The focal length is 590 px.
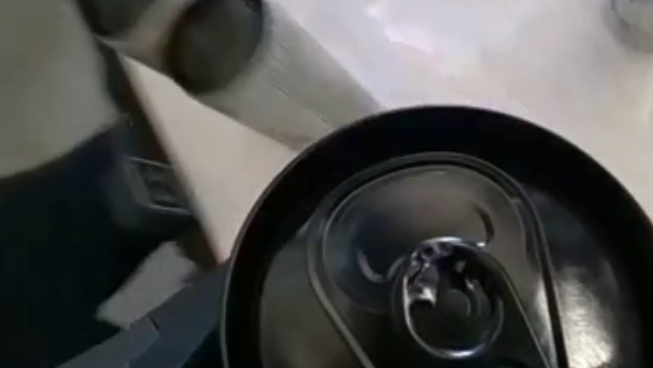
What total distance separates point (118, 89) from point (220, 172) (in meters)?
0.133

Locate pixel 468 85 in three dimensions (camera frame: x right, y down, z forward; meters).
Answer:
(0.092, -0.064, 0.373)

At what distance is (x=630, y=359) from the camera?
6.1cm

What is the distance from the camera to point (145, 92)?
19.13 inches

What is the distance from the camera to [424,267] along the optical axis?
74mm

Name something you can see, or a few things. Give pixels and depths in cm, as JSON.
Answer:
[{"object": "soda can", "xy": [455, 312], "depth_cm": 7.2}]

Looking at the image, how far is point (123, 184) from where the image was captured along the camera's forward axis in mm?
405

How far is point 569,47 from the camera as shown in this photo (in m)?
0.350

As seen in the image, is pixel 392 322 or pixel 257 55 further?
pixel 257 55

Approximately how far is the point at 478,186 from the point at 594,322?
2.3 centimetres

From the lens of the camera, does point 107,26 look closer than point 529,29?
Yes

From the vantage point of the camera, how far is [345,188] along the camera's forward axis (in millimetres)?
85

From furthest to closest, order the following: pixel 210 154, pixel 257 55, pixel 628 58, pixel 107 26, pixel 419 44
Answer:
pixel 210 154 → pixel 419 44 → pixel 628 58 → pixel 107 26 → pixel 257 55

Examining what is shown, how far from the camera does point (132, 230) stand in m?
0.394

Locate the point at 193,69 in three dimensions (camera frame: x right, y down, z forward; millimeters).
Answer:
(-58, -50, 260)

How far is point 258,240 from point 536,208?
39 mm

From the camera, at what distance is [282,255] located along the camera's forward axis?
8.2cm

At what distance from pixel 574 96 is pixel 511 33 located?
2.33 inches
